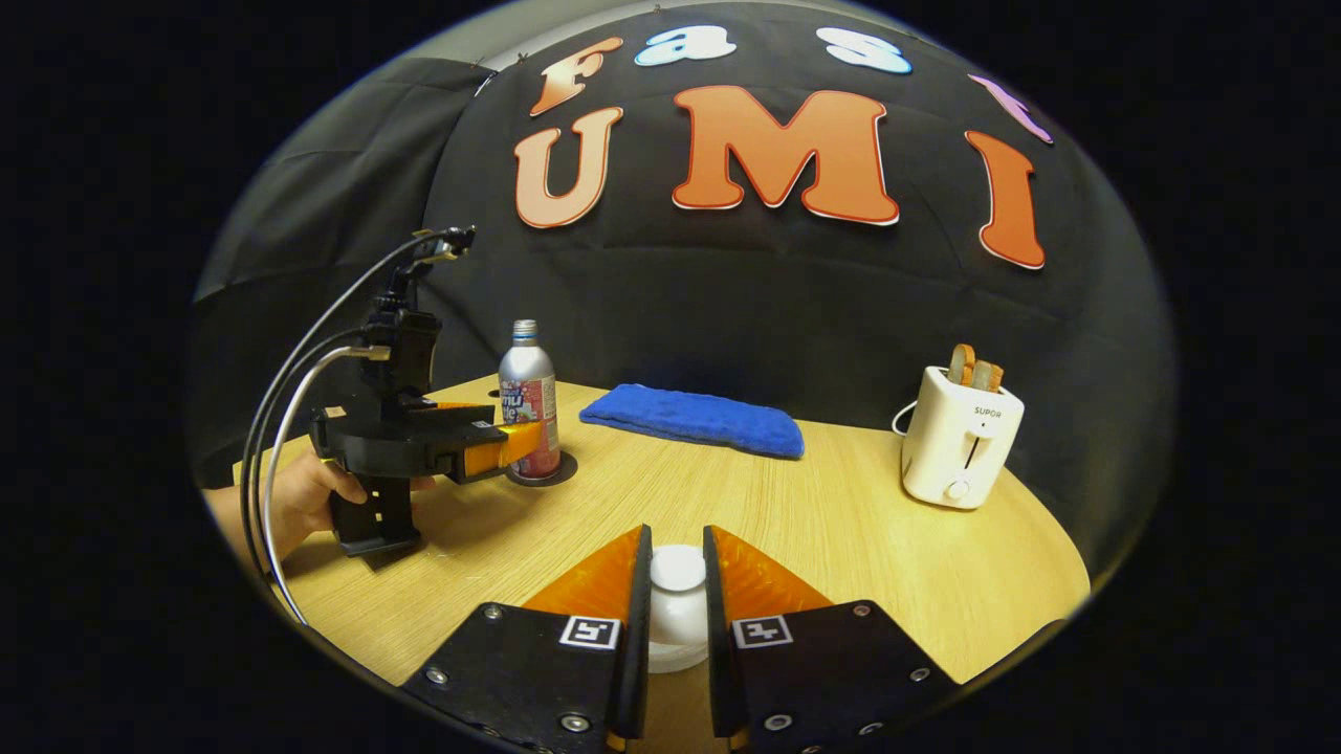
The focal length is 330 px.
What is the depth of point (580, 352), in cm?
73.0
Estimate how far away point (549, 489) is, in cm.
36.7
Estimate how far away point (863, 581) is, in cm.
21.5
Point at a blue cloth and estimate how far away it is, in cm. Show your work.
Position in the image: (673, 415)
Endpoints: (594, 401), (801, 436)
Apparent span = sqrt((801 - 594)**2 + (436 - 401)**2) = 210 px
Physical span ~ 36.6 cm
Distance from the camera = focal length * physical span / apparent span = 330 * 36.6 / 210 = 57.5 cm
